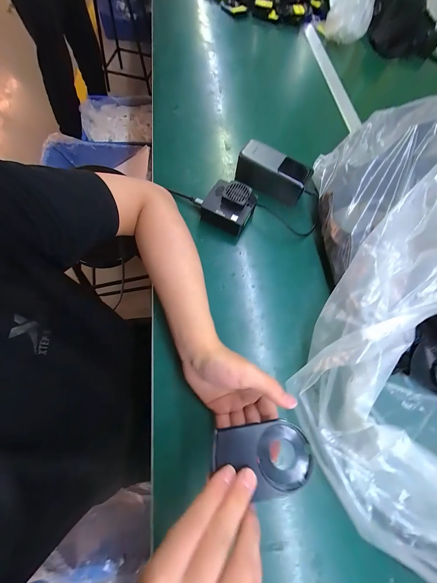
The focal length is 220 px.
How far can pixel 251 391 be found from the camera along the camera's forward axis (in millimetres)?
255

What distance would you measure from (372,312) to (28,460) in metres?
0.362

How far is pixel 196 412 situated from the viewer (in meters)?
0.278

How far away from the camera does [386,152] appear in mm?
345

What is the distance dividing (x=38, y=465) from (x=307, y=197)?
496 millimetres

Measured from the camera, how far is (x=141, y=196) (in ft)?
0.930

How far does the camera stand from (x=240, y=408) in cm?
25.6

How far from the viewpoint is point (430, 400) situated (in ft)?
0.978

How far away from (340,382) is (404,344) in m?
0.082

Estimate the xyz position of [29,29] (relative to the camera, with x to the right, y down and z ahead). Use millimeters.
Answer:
(-778, -1078, 895)

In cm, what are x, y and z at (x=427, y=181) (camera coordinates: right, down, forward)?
(29.1, -15.2, 30.3)

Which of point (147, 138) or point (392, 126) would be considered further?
point (147, 138)

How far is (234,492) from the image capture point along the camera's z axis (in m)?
0.173

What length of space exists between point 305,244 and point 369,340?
209 millimetres

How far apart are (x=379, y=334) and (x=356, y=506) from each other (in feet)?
0.629

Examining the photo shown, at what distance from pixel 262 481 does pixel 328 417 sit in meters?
0.117

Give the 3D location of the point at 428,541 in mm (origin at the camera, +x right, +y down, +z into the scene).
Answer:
(213, 254, 221)

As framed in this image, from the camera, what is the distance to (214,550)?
0.149 m

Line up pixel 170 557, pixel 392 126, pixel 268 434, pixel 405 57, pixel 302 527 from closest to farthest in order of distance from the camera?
1. pixel 170 557
2. pixel 268 434
3. pixel 302 527
4. pixel 392 126
5. pixel 405 57

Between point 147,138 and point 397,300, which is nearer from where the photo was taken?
point 397,300

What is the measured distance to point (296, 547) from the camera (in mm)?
239

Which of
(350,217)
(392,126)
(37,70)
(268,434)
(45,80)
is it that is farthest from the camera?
(37,70)
